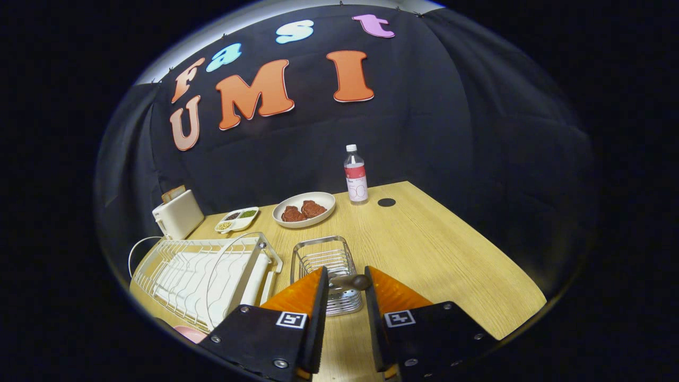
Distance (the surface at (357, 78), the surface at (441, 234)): 64.0 cm
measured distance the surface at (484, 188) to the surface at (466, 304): 76.8 cm
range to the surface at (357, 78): 49.9 cm
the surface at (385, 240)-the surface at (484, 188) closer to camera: the surface at (385, 240)
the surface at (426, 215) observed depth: 38.0 cm
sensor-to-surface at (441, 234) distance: 30.1 cm
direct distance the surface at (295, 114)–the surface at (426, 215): 57.2 cm
